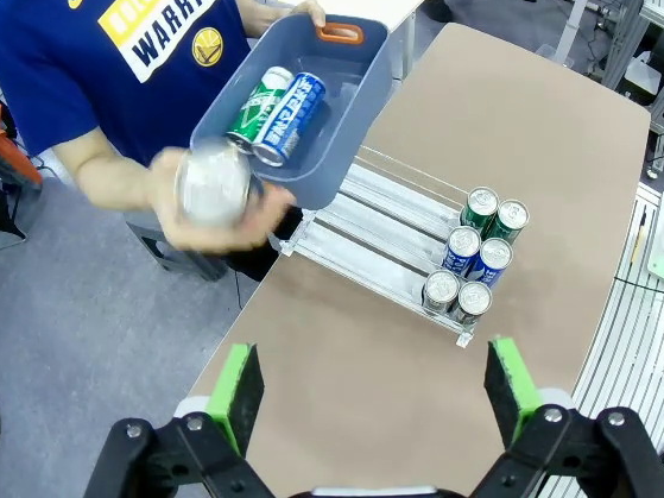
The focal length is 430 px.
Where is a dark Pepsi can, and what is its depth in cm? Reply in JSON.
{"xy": [463, 241], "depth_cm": 64.5}
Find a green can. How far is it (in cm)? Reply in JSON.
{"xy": [482, 201], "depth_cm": 67.3}
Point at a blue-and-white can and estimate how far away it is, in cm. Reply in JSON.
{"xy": [286, 123], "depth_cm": 55.7}
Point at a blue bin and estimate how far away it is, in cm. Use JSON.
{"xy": [353, 67], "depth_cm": 64.8}
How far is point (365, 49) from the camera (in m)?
0.620
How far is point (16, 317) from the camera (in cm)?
158.7
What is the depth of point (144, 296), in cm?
166.0
